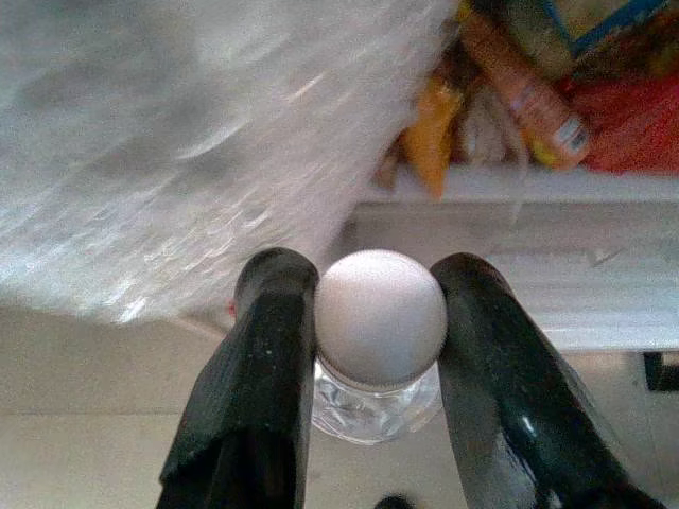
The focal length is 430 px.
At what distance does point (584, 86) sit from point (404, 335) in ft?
1.310

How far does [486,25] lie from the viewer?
0.345 m

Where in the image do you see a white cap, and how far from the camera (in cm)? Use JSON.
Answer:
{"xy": [379, 316], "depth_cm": 8.5}

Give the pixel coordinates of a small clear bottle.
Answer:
(377, 395)

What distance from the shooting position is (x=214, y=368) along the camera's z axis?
6.4 cm

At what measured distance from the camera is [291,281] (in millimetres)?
84

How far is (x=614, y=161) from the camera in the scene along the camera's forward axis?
0.411 metres

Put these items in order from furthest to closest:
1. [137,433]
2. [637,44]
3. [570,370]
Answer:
1. [137,433]
2. [637,44]
3. [570,370]

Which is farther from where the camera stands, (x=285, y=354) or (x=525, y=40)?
(x=525, y=40)

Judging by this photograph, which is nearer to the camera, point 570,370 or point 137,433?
point 570,370

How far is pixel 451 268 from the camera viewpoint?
3.52 inches

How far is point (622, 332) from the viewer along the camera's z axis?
0.662 metres

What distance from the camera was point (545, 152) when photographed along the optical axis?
418mm

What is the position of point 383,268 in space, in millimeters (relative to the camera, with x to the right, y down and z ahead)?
(8, 3, 91)

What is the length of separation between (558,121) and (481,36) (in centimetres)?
11.4

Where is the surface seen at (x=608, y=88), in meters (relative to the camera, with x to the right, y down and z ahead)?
(0.232, -0.145, 0.377)

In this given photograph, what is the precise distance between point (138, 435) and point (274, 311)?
73.9 centimetres

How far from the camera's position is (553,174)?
43.2 cm

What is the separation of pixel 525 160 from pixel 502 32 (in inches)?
4.82
